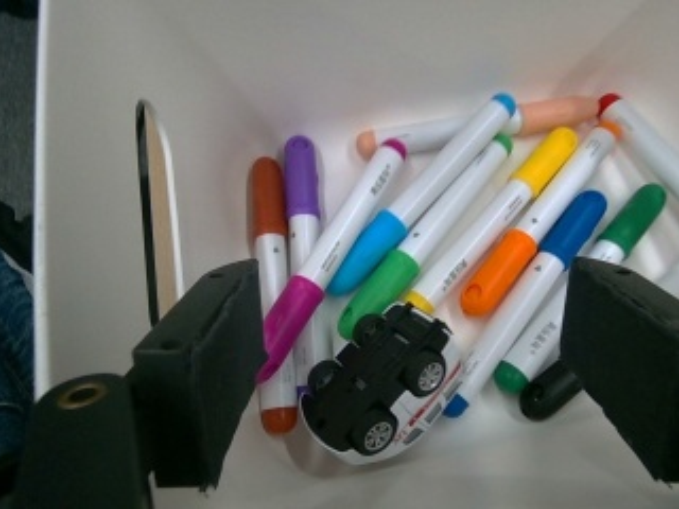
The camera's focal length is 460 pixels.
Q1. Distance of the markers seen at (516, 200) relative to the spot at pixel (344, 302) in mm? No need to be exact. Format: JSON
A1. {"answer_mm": 101}

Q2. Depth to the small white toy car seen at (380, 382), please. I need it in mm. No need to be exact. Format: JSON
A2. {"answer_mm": 185}

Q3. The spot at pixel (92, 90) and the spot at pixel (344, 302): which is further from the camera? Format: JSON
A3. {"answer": "spot at pixel (344, 302)"}

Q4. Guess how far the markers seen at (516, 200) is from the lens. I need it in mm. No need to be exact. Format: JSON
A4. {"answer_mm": 228}

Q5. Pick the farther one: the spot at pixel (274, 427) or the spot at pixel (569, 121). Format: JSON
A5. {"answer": "spot at pixel (569, 121)"}

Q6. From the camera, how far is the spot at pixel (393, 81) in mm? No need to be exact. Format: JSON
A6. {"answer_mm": 210}

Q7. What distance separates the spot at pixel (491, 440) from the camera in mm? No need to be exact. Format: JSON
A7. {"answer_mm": 205}

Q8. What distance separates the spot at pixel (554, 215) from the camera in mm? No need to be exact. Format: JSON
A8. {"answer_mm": 226}

